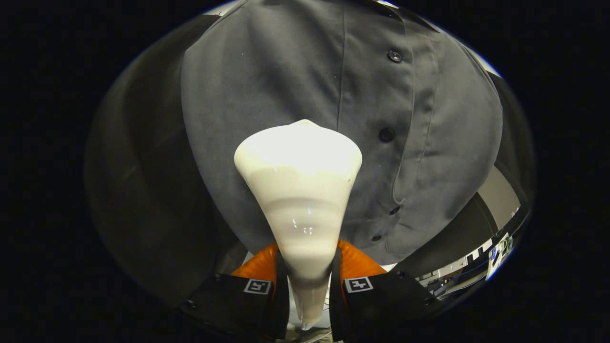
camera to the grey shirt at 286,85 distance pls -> It's 11.8 centimeters away.
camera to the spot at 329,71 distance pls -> It's 10.8 centimeters away.
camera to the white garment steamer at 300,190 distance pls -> It's 10.2 centimeters away.
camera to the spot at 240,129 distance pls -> It's 14.2 centimeters away.
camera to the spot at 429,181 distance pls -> It's 16.1 centimeters away.
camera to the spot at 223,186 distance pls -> It's 17.7 centimeters away.
